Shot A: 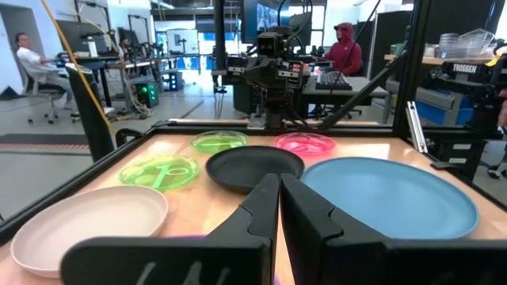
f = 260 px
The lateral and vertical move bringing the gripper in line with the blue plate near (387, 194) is 0.218 m to the right and 0.176 m down.
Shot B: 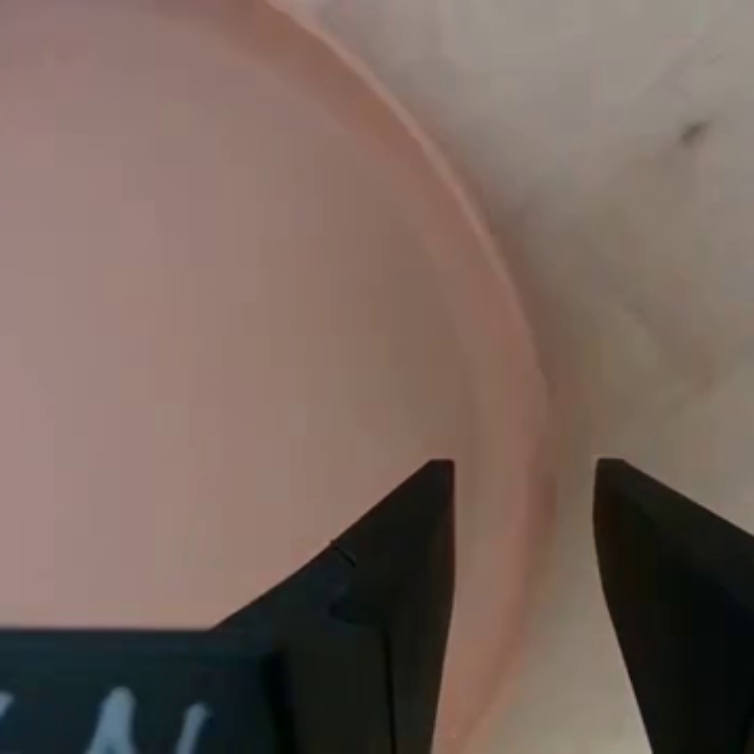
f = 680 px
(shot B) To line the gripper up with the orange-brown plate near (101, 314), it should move 0.075 m to the left and 0.025 m up.
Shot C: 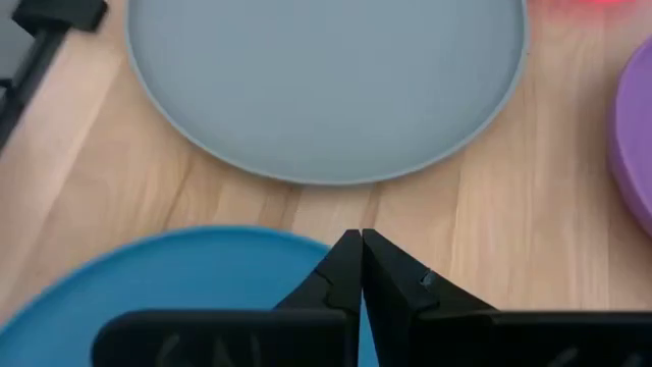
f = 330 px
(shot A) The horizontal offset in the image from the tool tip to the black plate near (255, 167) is 0.012 m to the left.
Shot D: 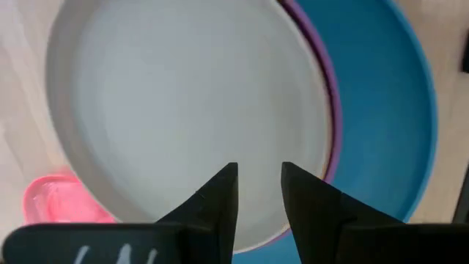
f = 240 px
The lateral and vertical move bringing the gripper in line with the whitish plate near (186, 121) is 0.048 m to the left and 0.003 m up.
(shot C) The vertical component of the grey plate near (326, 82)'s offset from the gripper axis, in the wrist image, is 0.043 m up.
